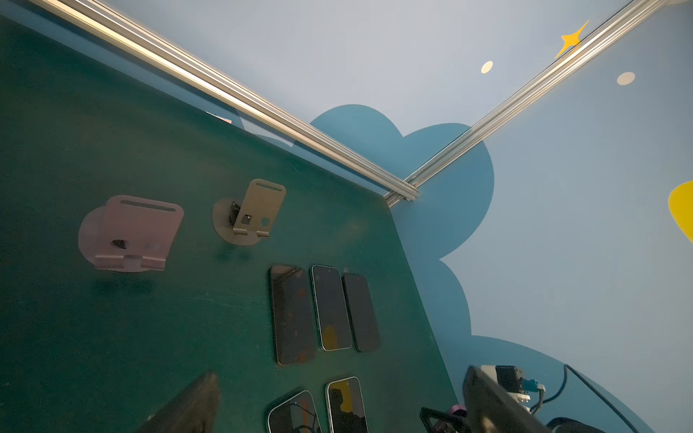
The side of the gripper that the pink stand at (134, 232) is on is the left.
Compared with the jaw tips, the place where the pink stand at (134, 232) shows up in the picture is higher.
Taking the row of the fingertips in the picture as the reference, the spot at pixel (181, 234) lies above it.
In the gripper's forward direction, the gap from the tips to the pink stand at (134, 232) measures 14.5cm.
